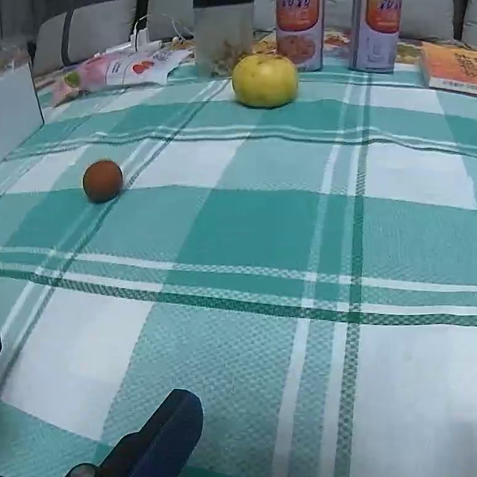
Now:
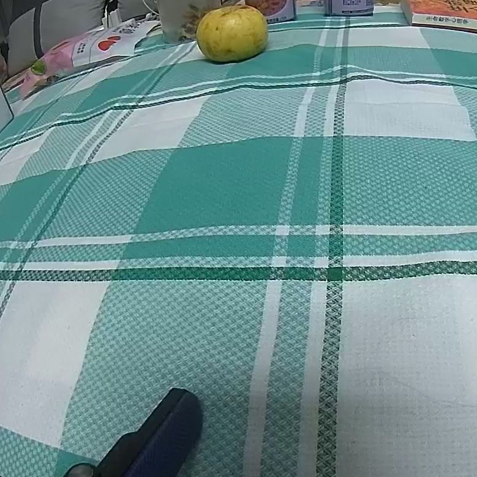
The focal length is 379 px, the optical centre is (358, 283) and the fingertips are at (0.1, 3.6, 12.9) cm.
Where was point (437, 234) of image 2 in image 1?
[439, 291]
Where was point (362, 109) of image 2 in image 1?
[381, 172]
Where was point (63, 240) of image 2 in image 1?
[105, 258]
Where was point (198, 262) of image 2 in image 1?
[237, 296]
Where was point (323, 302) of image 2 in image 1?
[343, 340]
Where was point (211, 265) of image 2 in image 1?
[248, 299]
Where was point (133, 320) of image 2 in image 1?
[177, 338]
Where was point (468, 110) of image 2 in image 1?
[473, 180]
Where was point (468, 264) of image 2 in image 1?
[463, 317]
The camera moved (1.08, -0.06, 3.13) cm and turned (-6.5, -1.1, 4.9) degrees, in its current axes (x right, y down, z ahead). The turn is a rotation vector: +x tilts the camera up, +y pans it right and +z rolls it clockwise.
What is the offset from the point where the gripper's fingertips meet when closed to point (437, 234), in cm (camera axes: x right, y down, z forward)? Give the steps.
Same point in image 1: (439, 291)
Lens distortion: small
With the camera's turn undone = (439, 291) rotated by (6.5, 1.1, -4.9) degrees = (446, 241)
Disparity in x = 446 - 437 = 9 px, too small to triangulate
Depth by eye ≈ 15.4 cm
Right of the camera = (x - centre x) · depth / focal length = (437 - 358) · 15.4 / 379 = 3.2 cm
Down from the camera = (y - centre y) · depth / focal length = (234 - 283) · 15.4 / 379 = -2.0 cm
Offset = (right, down, depth) - fingertips = (3.2, -2.0, 15.4) - (0.1, 3.6, 12.9) = (3.1, -5.6, 2.5) cm
Between the fingers? no
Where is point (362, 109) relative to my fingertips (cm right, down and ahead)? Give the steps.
Same point in image 1: (381, 172)
Lens distortion: large, but it mostly cancels out here
With the camera's turn undone = (381, 172) rotated by (6.5, 1.1, -4.9) degrees = (378, 121)
Disparity in x = 378 - 362 = 16 px
Pixels from centre = 378 - 358 = 20 px
Depth = (focal length · move right - pixels from centre · move ahead) / disparity = (379 · 1.08 - 20 · 3.13) / 16 = (409.32 - 62.6) / 16 = 346.72 / 16 = 21.7 cm
Right of the camera ≈ 0.2 cm
Down from the camera ≈ -10.7 cm
Offset = (right, down, depth) - fingertips = (0.2, -10.7, 21.7) - (0.1, 3.6, 12.9) = (0.1, -14.3, 8.8) cm
Between the fingers? no
